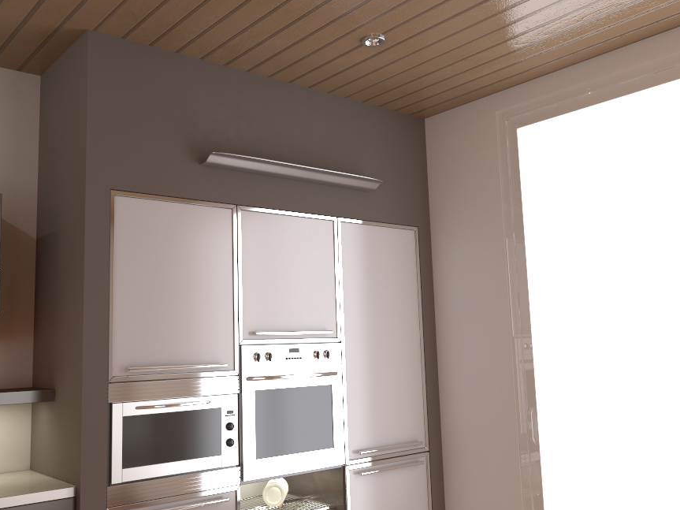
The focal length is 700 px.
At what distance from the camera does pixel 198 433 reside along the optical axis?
9.57 ft

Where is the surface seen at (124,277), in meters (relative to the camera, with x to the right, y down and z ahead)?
(-0.87, 0.09, 2.79)

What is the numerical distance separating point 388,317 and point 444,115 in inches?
47.4

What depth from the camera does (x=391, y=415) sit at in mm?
3654

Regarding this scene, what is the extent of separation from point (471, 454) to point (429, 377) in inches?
17.9

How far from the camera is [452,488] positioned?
12.4 ft

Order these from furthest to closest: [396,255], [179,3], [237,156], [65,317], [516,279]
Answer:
[396,255]
[516,279]
[237,156]
[65,317]
[179,3]

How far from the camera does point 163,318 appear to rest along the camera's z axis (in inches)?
113

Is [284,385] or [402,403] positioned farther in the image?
[402,403]

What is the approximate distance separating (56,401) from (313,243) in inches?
53.7

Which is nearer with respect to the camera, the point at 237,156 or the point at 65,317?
the point at 65,317

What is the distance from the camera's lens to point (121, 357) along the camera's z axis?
2.75 meters

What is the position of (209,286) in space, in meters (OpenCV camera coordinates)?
(-0.57, 0.14, 3.04)

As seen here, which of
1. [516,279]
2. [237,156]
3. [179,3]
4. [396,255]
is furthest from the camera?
[396,255]

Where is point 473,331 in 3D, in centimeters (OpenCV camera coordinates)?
(71, 41, 374)

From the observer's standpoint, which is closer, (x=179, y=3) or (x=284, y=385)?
(x=179, y=3)

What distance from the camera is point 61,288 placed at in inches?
113

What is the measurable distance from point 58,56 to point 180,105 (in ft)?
1.92

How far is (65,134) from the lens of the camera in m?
2.94

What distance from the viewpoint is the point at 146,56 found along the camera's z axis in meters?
2.96

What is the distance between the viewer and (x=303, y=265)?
11.1 feet

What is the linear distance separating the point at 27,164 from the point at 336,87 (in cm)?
153

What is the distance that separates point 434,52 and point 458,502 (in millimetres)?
2323
